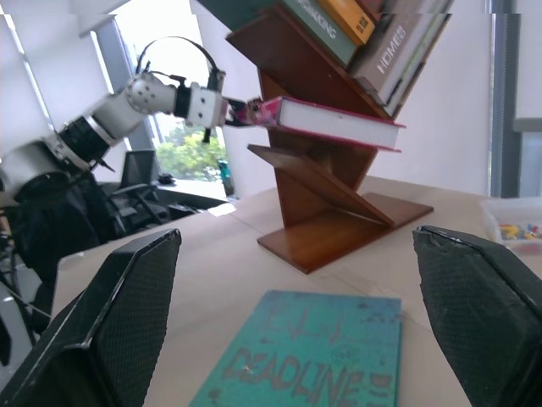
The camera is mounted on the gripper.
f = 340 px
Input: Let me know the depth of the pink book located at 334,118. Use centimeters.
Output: 39.3
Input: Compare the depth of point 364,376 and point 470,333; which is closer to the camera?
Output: point 470,333
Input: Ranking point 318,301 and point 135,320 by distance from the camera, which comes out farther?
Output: point 318,301
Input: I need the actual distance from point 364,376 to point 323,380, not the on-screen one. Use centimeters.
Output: 3.5
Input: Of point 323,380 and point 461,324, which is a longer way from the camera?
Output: point 323,380
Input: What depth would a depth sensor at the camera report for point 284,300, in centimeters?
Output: 41.1
